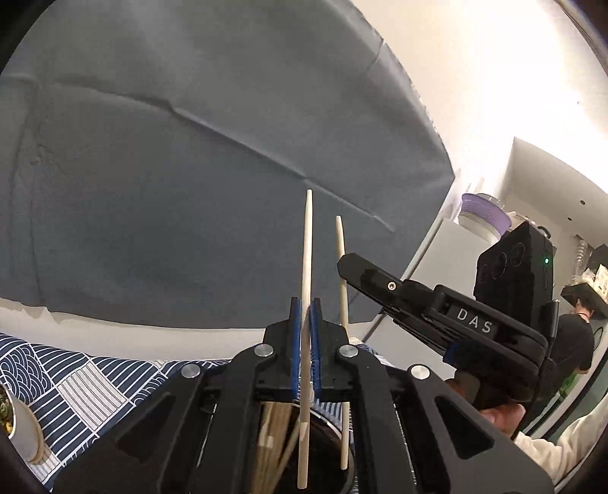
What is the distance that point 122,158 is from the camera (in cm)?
18.2

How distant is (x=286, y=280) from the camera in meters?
0.43

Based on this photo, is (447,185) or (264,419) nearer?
(264,419)

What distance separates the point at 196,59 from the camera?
0.560ft

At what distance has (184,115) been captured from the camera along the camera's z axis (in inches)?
7.87

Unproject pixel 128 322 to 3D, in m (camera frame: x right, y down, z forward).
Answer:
(-0.273, 0.116, 0.276)

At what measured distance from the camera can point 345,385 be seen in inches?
2.51

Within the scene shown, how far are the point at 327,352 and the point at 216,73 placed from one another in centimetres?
27.9

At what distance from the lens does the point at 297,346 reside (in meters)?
0.08

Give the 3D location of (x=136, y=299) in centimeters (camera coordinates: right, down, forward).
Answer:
(-24.3, 7.5, 27.0)

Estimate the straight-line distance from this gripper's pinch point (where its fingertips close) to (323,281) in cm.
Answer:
37.9

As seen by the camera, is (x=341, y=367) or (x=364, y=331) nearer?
(x=341, y=367)

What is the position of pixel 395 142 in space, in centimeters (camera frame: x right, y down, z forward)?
(18.5, -21.3, 41.4)

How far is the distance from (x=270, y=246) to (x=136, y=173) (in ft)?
0.75

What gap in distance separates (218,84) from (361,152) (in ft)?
0.87

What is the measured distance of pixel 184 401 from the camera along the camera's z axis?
0.05m

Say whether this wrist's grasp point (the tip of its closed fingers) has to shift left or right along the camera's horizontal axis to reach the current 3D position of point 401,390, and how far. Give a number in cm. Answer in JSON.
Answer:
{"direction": "right", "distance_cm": 3.2}

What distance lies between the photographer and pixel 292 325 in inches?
3.73

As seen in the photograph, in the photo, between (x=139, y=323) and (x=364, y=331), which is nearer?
(x=139, y=323)

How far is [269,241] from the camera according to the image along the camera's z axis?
0.36m

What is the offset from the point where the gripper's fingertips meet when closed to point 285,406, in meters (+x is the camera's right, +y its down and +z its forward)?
(-0.014, 0.089, 0.022)

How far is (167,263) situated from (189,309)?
0.326 ft

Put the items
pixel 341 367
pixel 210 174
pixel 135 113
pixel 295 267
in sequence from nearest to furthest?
pixel 341 367, pixel 135 113, pixel 210 174, pixel 295 267

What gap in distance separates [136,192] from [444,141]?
28.36 inches

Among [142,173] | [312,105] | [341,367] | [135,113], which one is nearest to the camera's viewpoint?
[341,367]

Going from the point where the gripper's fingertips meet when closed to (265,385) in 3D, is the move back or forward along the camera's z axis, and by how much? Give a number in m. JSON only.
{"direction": "back", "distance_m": 0.067}

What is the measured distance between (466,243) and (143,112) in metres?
0.93
